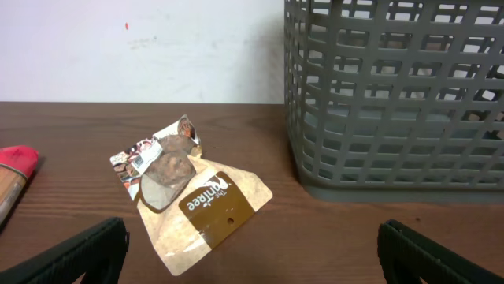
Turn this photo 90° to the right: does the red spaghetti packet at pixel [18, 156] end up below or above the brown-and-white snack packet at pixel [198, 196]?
Above
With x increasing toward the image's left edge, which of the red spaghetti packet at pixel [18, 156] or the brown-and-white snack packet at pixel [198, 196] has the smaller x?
The brown-and-white snack packet
